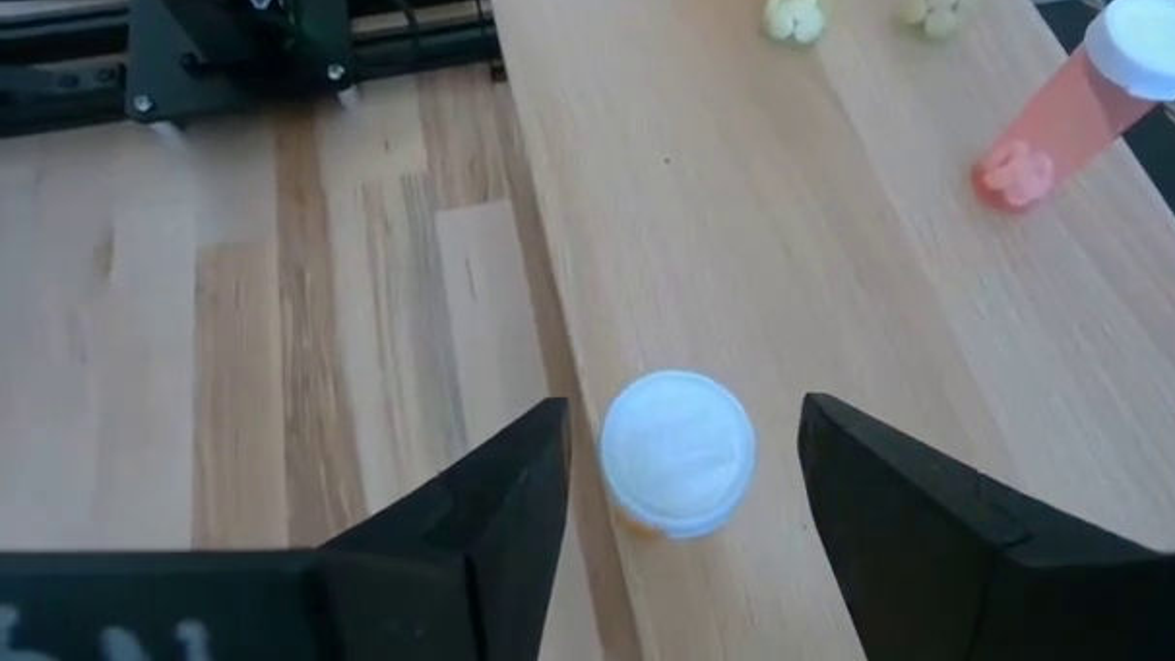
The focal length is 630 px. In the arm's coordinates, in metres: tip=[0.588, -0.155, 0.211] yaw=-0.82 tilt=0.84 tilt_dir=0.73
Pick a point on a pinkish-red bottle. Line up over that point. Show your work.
Pinkish-red bottle: pixel (1086, 97)
Where the gripper would land: (689, 421)
Error right in the image ≈ 0.104 m
Error up in the image ≈ 0.086 m
Image right, in the arm's axes = (cos(yaw), sin(yaw)) = (cos(-0.82), sin(-0.82)) = (0.682, -0.731)
Image up, in the arm's axes = (-sin(yaw), cos(yaw)) = (0.731, 0.682)
Move = error right * image right + error up * image up = 0.104 * (0.682, -0.731) + 0.086 * (0.731, 0.682) = (0.134, -0.017) m
Goal = tip + move = (0.588, -0.155) + (0.134, -0.017) = (0.722, -0.172) m
Distance to move = sqrt(0.134^2 + (-0.017)^2) = 0.135 m
Lined up before moving (within 0.02 m)? 0.135 >= 0.02, so no
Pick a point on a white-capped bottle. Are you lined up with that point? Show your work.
White-capped bottle: pixel (677, 454)
Where the gripper would land: (689, 421)
Error right in the image ≈ -0.002 m
Error up in the image ≈ -0.006 m
Image right, in the arm's axes = (cos(yaw), sin(yaw)) = (cos(-0.82), sin(-0.82)) = (0.682, -0.731)
Image up, in the arm's axes = (-sin(yaw), cos(yaw)) = (0.731, 0.682)
Move = error right * image right + error up * image up = -0.002 * (0.682, -0.731) + (-0.006) * (0.731, 0.682) = (-0.006, -0.003) m
Goal = tip + move = (0.588, -0.155) + (-0.006, -0.003) = (0.582, -0.158) m
Distance to move = sqrt((-0.006)^2 + (-0.003)^2) = 0.007 m
Lined up (within 0.02 m)? 0.007 < 0.02, so yes
